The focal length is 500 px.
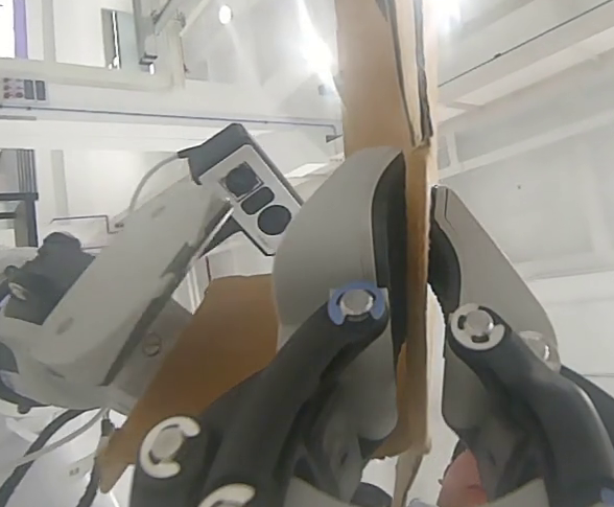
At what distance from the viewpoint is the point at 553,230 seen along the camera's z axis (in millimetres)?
4836

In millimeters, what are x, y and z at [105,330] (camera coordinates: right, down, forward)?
(-64, 25, 183)

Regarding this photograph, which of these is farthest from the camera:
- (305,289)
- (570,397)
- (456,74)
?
(456,74)

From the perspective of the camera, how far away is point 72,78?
574.3cm

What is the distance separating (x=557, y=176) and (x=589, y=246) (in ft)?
2.631

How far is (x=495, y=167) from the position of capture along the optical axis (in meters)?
5.455

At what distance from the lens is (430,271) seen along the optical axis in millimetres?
112

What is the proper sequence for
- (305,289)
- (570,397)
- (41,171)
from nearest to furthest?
(570,397), (305,289), (41,171)

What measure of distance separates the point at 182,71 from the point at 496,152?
12.811 ft

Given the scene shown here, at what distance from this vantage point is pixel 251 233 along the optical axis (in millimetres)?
274

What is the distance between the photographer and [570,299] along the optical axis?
4656 mm

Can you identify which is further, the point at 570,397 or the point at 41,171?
the point at 41,171

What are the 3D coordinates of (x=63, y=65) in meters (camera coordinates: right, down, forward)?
(-2.573, -2.000, 5.710)

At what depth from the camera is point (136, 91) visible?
19.618ft

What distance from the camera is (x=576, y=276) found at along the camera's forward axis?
4.578 metres

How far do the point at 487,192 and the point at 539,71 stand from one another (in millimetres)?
1607

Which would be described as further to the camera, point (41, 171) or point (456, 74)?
point (41, 171)

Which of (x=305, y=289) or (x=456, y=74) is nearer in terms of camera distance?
(x=305, y=289)

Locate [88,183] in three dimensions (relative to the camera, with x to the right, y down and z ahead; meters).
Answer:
(-2.724, -0.901, 6.934)

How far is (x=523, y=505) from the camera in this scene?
0.212ft

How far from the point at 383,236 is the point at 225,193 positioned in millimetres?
167

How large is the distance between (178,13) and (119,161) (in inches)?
80.60

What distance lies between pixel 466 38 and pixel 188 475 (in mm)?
5300
